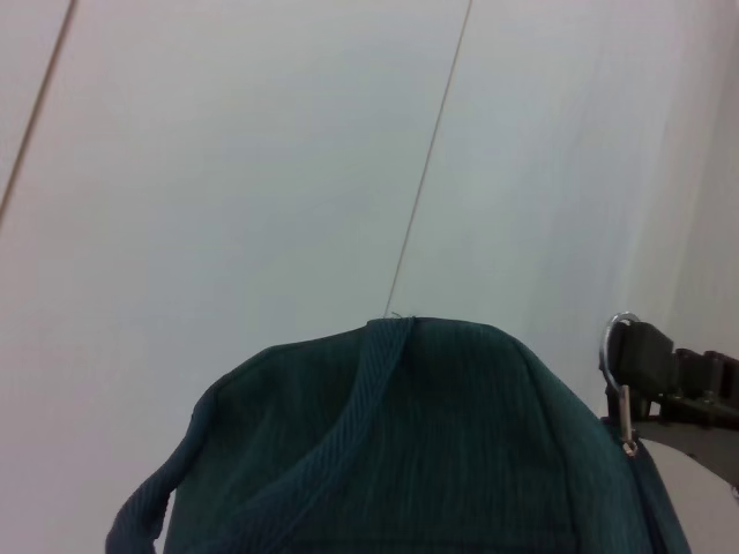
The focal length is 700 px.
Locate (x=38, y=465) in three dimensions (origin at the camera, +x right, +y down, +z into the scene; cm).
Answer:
(-19.0, 10.9, 41.7)

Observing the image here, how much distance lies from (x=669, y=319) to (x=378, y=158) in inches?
40.17

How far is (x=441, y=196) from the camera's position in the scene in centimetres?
69.7

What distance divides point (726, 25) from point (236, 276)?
128.3 centimetres

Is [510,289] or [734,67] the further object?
[734,67]

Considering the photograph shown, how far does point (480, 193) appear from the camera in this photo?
75.5 cm

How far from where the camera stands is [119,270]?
43.4 centimetres

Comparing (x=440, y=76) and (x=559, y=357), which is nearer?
(x=440, y=76)

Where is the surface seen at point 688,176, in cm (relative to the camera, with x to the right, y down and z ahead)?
(61.7, -19.8, 134.5)

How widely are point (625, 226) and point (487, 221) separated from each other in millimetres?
438

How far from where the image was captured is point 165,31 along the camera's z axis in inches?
16.77

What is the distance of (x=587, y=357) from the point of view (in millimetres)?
1093

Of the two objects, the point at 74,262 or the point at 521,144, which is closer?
the point at 74,262

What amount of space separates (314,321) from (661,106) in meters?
0.832

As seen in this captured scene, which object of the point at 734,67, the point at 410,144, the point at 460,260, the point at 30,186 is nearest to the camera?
the point at 30,186

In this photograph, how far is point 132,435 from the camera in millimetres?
464

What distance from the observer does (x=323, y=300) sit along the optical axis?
58.9 cm

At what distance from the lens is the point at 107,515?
459mm

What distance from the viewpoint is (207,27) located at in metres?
0.448

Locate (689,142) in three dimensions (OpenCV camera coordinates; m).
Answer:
(0.605, -0.256, 1.315)

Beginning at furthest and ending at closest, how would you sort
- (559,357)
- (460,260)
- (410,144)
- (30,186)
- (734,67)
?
(734,67) → (559,357) → (460,260) → (410,144) → (30,186)

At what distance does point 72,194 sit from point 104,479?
0.183 m

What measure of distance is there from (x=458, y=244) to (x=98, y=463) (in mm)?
426
